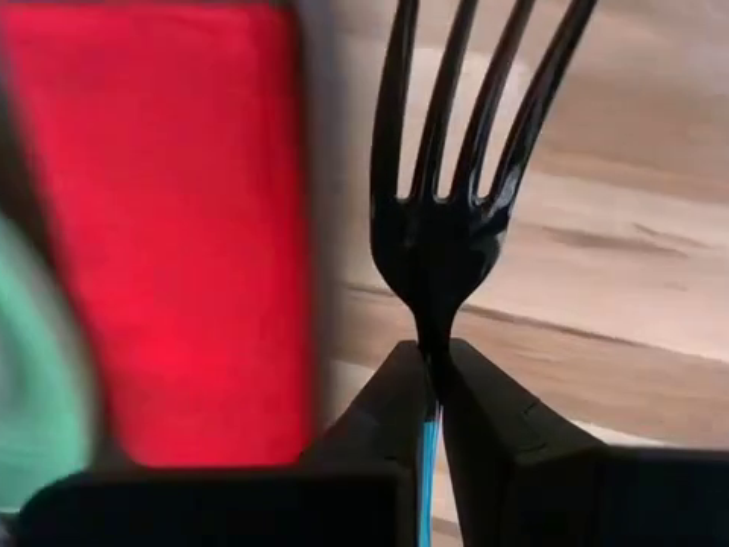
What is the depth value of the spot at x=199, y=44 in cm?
15.7 cm
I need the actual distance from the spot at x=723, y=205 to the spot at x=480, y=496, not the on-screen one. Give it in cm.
13.1 cm
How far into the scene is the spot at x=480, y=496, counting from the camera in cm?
7.0 cm
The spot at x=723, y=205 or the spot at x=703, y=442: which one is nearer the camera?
the spot at x=723, y=205
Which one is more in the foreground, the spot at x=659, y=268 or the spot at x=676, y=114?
the spot at x=676, y=114
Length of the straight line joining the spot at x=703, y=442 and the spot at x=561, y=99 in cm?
14.5 cm
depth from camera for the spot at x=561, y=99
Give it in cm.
14.6 cm
